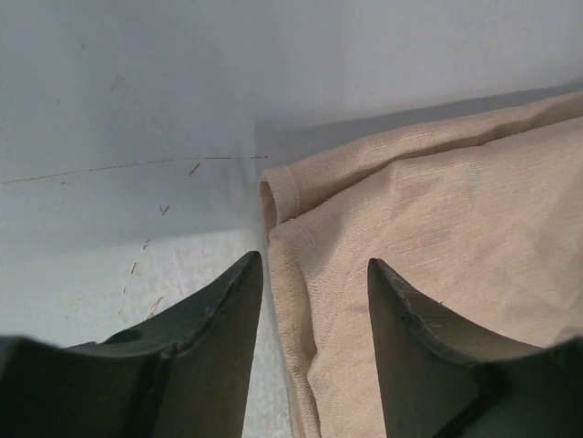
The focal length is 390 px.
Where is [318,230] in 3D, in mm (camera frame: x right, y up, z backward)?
(11, -5, -160)

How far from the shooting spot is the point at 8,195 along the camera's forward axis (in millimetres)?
134

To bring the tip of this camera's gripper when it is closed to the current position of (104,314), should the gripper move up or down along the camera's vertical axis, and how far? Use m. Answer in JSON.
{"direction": "down", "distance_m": 0.019}

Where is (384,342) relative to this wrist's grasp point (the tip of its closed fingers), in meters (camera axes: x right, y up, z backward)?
(0.018, -0.017, 0.040)

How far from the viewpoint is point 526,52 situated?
0.179 metres

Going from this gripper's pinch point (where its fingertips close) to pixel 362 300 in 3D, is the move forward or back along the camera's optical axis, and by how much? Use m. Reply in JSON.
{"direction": "forward", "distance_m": 0.049}

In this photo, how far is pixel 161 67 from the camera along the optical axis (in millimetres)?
134

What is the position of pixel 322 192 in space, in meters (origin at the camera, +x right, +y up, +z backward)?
(0.014, 0.011, -0.166)

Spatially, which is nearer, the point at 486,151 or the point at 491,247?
the point at 486,151

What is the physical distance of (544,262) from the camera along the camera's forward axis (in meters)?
0.230

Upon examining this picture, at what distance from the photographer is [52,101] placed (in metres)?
0.128

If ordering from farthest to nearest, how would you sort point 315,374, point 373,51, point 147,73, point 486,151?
1. point 315,374
2. point 486,151
3. point 373,51
4. point 147,73

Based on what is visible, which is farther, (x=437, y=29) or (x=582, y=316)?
(x=582, y=316)

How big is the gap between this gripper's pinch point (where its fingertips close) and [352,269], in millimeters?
41

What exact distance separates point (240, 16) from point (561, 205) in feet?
0.650

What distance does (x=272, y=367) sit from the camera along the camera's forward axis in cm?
19.8

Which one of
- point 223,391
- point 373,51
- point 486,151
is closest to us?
point 223,391

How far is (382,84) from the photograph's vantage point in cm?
16.2

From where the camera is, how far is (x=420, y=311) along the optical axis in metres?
0.089

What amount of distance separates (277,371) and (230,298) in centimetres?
11.4

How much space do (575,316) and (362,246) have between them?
0.612 feet

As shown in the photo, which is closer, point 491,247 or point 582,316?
point 491,247

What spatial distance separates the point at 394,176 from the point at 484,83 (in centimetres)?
6.5

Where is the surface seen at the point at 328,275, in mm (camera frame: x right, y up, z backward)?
(16, -25, -171)

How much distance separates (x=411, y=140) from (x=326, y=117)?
1.62 inches

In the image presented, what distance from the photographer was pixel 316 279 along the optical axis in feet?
0.551

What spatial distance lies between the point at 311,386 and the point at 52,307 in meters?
0.125
